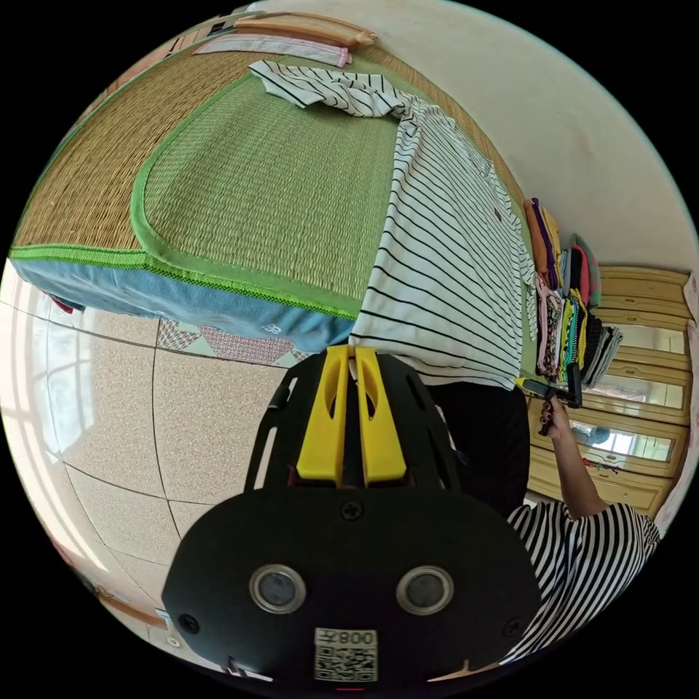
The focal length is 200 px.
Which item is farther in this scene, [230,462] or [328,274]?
[230,462]

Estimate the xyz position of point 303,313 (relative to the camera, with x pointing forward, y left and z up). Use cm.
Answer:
(27.7, 6.5, 5.9)

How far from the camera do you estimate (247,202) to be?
0.19 meters

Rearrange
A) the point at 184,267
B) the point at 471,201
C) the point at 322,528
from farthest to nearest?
the point at 471,201
the point at 184,267
the point at 322,528

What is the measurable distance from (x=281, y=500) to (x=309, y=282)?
246mm

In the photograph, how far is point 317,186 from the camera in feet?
0.79

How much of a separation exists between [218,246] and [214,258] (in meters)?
0.01

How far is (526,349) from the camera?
0.78 m

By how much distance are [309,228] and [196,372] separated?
36.57 inches

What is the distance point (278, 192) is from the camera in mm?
213

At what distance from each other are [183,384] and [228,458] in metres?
0.46

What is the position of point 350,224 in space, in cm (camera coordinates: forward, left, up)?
(27.3, 0.0, 19.8)

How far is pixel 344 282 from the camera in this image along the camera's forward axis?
275 millimetres

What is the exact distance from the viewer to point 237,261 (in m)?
0.20

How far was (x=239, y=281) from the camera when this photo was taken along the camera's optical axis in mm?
212

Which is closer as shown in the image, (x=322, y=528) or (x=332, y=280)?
(x=322, y=528)

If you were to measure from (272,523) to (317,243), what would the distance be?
0.29 meters

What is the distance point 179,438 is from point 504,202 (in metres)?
1.97

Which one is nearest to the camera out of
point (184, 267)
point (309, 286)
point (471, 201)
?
point (184, 267)

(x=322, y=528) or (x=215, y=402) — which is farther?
(x=215, y=402)

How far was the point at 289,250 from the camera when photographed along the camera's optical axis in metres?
0.23

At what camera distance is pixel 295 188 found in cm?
22.4

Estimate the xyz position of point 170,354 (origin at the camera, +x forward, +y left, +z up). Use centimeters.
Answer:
(74.5, 85.3, 0.4)
